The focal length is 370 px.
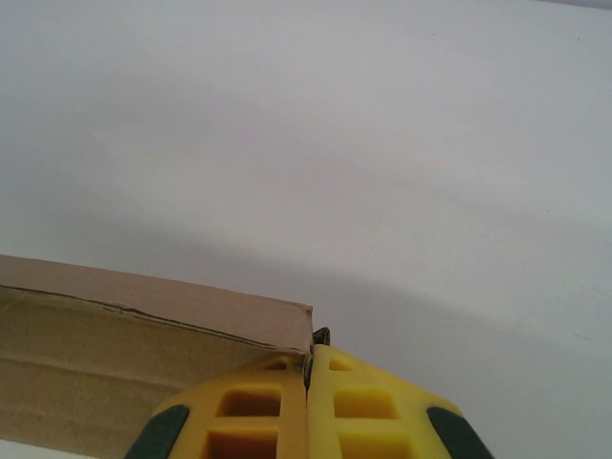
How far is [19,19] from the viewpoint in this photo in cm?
46.8

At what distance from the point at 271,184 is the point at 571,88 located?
276 millimetres

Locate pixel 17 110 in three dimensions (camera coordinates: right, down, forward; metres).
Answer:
(-0.279, -0.114, 0.355)

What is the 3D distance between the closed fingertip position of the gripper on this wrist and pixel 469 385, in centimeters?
13.4

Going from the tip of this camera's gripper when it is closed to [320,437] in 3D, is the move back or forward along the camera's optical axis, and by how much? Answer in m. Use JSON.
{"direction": "back", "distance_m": 0.037}

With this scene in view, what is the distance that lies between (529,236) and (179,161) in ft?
0.855

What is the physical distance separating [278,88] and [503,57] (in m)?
0.218

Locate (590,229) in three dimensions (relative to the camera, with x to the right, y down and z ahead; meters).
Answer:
(0.183, 0.000, 0.239)

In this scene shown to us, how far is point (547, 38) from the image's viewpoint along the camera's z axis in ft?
1.220

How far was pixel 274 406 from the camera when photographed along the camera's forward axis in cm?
7.3

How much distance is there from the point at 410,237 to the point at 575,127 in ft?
0.582

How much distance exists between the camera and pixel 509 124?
0.301 metres

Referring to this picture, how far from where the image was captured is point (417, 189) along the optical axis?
0.267 meters

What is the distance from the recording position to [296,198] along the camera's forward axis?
0.884 ft

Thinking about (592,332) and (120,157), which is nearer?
(592,332)

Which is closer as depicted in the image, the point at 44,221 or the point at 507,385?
the point at 507,385

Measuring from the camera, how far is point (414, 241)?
0.242 metres

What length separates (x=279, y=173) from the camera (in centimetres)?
28.5

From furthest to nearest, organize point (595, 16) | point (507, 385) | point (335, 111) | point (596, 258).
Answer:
point (595, 16), point (335, 111), point (596, 258), point (507, 385)

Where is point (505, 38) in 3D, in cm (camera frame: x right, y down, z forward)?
(20.1, -19.4, 37.6)

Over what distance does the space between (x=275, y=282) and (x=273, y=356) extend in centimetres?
14.6

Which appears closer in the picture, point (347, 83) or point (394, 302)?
point (394, 302)

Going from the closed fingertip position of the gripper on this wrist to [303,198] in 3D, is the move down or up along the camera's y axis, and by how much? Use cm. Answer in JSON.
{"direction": "up", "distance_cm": 5.8}

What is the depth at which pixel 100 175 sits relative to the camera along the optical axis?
0.971ft

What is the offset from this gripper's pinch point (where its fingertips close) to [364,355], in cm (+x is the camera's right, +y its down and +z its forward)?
(3.0, 3.3, 10.9)

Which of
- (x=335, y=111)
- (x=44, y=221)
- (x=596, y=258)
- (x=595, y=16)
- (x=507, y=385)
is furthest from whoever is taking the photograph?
(x=595, y=16)

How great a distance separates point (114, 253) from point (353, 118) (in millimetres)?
213
